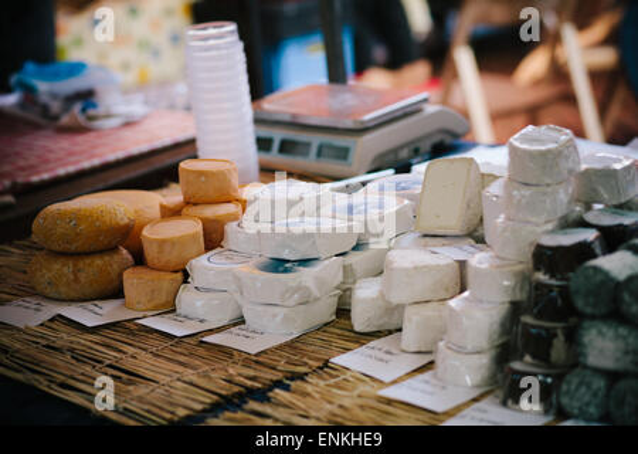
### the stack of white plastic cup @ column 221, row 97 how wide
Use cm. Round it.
8 centimetres

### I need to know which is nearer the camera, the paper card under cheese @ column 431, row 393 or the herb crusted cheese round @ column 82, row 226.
the paper card under cheese

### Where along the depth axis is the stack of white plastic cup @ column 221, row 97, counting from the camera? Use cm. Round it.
163 centimetres

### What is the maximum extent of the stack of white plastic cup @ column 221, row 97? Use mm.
226 millimetres

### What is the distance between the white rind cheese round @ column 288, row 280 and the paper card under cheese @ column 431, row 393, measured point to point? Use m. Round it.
0.22 metres

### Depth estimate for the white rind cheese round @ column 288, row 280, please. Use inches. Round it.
52 inches

